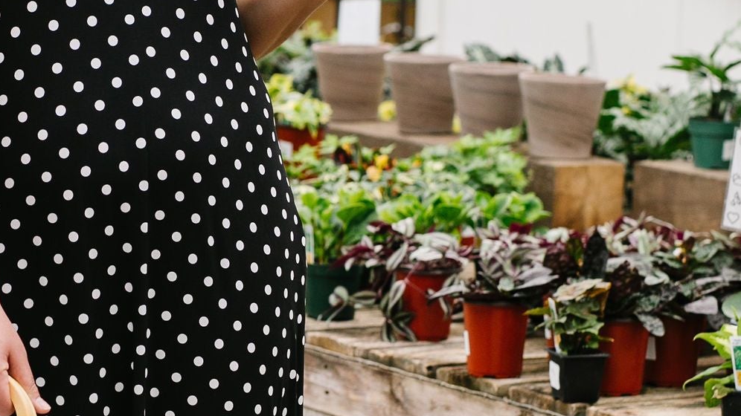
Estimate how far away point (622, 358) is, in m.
2.76
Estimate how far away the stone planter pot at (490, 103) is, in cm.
424.2
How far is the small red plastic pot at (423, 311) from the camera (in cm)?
310.4
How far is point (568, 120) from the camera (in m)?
3.94
